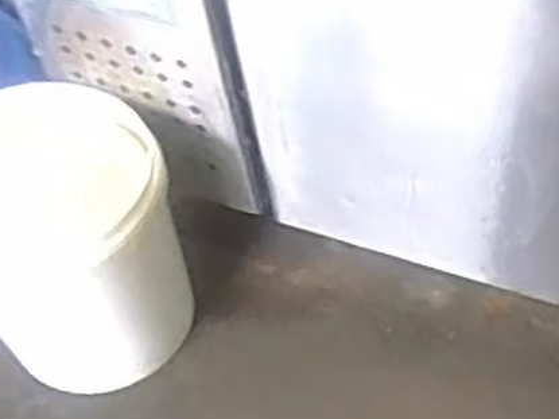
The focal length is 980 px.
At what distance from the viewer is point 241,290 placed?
152.9 cm

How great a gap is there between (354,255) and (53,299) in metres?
0.434

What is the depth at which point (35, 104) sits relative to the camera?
1460mm

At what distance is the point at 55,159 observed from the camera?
1.448 metres

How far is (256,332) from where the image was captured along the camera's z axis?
4.936 ft

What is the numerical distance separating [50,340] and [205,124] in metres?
0.380

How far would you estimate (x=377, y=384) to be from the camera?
1440 mm

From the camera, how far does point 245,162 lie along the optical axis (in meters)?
1.390

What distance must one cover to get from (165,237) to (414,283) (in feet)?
1.290

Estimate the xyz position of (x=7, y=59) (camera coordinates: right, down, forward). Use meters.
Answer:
(-0.365, -0.206, 1.481)

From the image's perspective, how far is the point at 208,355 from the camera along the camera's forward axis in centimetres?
150.5

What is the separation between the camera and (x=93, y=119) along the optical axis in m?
1.495

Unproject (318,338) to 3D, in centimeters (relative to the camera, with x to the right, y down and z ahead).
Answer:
(6.1, 19.3, 148.3)

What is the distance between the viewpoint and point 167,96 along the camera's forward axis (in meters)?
1.361

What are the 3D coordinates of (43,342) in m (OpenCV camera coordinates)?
(-0.316, 0.186, 1.460)

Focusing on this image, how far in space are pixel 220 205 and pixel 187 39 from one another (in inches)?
11.59
